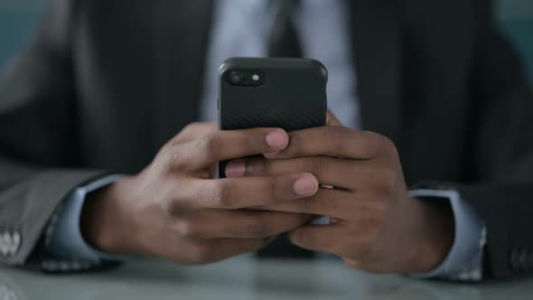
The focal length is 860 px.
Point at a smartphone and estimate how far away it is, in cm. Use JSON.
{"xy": [271, 95], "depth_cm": 55.0}
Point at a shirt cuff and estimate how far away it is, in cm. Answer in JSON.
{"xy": [462, 241], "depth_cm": 64.0}
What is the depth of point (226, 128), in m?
0.559
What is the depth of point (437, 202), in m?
0.661
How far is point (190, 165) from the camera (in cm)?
57.2
